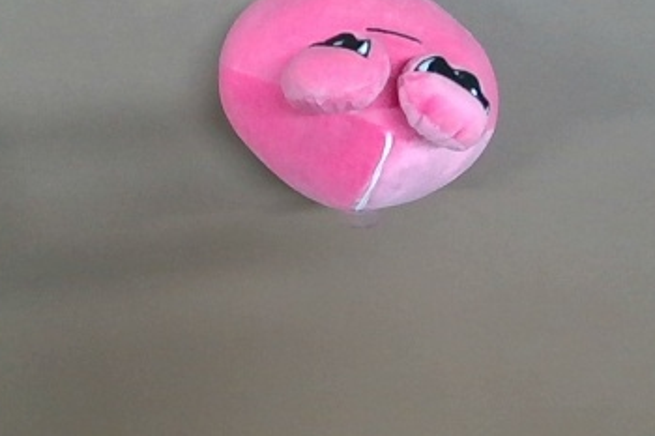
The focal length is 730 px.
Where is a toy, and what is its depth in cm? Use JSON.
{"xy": [352, 85], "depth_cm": 36.4}
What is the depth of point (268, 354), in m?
0.620
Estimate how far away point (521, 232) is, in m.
0.584
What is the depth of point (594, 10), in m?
0.536
